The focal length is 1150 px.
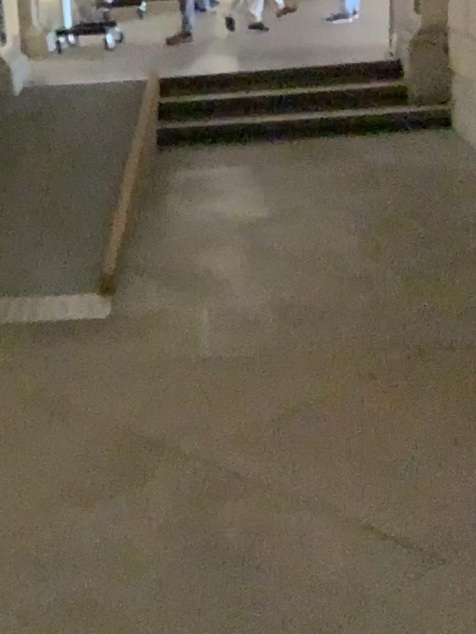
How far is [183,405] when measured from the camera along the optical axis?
371 centimetres

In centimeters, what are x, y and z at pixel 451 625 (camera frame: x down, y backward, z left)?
(65, -252, -45)

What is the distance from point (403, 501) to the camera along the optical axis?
10.00 feet

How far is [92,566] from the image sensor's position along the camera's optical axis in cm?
279

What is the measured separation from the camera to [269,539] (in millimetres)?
2884

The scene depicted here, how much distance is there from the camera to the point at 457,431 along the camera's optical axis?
3443 millimetres

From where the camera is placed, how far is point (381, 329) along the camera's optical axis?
14.0 ft

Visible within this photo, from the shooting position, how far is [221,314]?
4503mm

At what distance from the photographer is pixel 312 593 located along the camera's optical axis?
2.65 meters

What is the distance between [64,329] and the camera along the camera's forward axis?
4.42m

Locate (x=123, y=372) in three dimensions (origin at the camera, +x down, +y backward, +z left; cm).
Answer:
(19, -399, 40)
